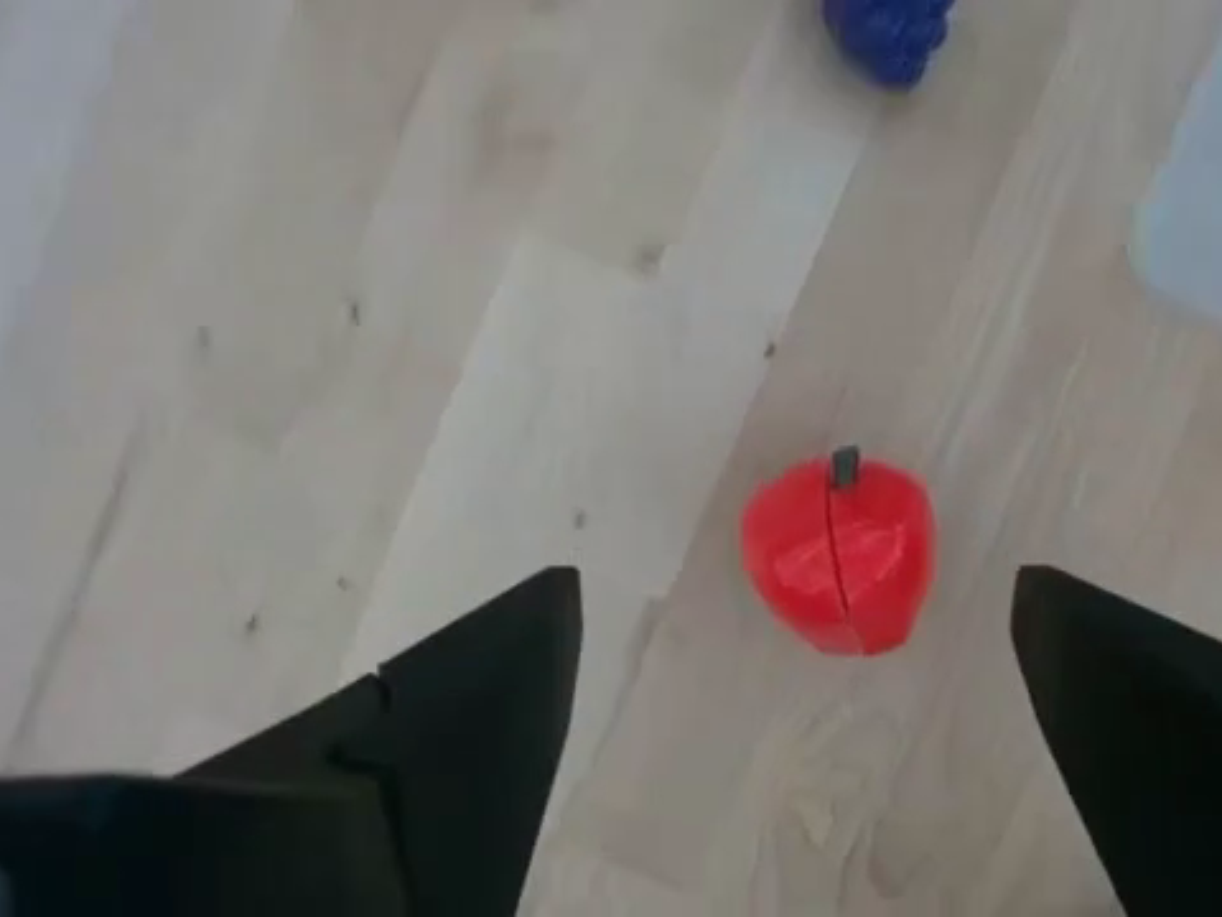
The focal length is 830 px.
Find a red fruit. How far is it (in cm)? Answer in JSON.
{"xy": [838, 536], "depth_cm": 23.2}
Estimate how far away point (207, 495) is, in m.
0.271
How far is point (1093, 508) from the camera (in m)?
0.280
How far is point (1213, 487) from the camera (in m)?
0.281
